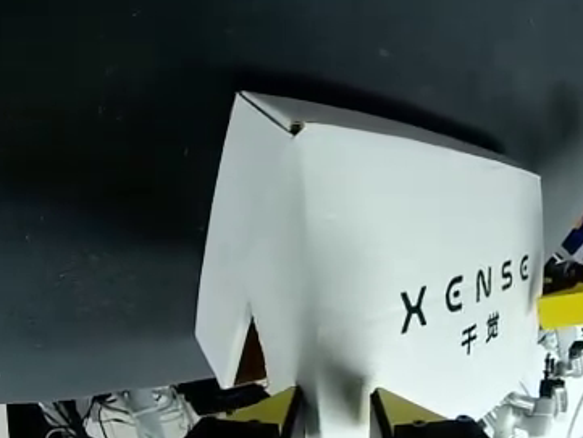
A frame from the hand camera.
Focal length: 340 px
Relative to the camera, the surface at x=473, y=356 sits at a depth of 14.9 cm.
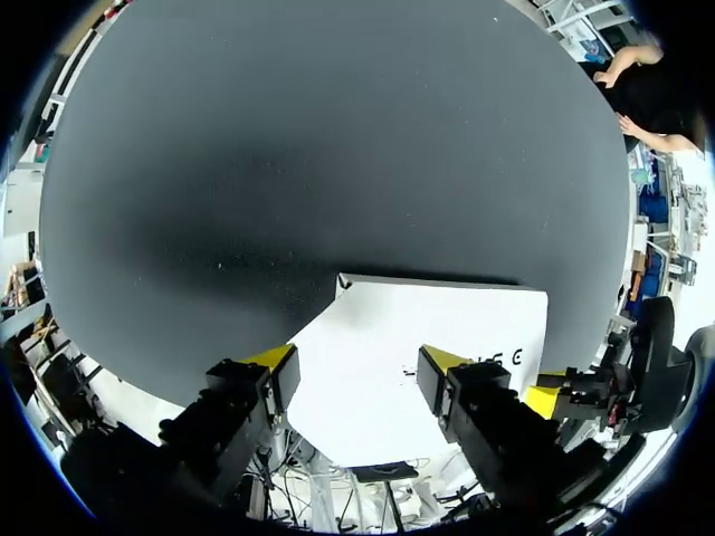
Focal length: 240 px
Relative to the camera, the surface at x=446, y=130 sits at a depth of 17.1 cm.
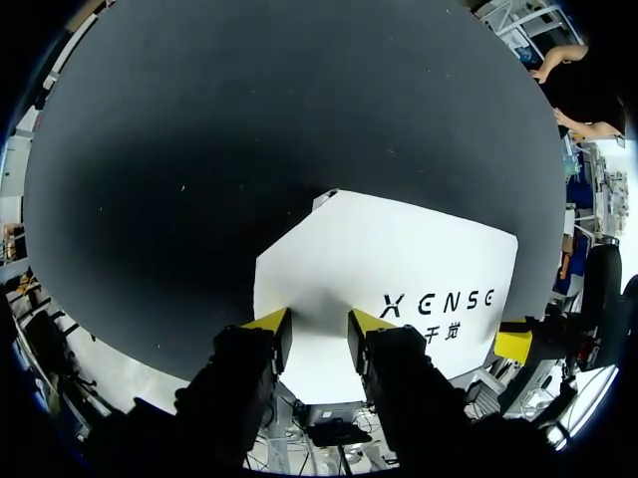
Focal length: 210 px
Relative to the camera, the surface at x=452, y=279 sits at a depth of 11.7 cm.
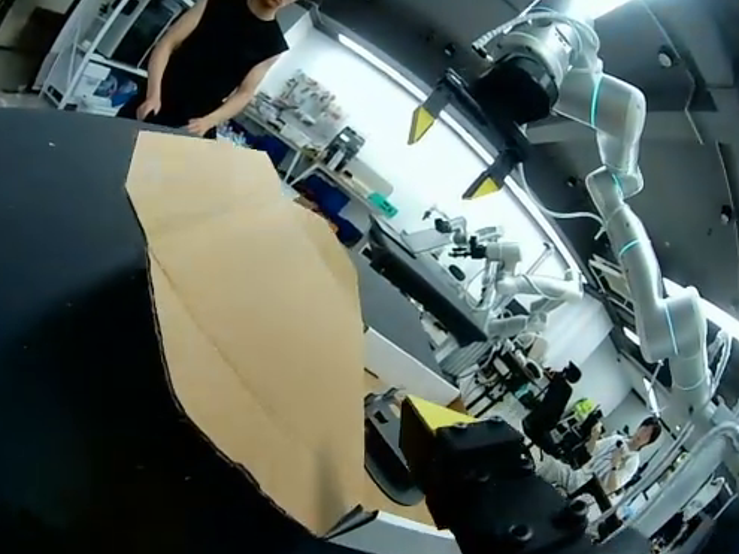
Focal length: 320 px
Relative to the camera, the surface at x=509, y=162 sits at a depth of 32.3 cm.
